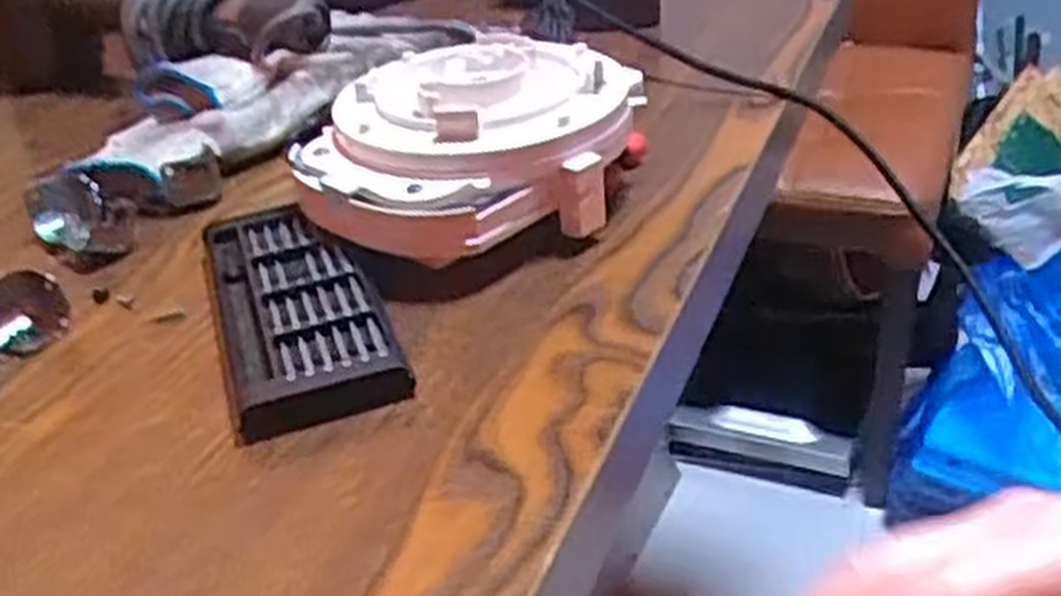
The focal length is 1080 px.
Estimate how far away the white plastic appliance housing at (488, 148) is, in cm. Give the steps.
Endpoints: (291, 173), (646, 102)
Actual size ≈ 16.9 cm
Size in pixels = sqrt((646 - 291)^2 + (173 - 102)^2) = 362 px
Depth = focal length * actual size / size in pixels = 1080 * 16.9 / 362 = 50.4 cm
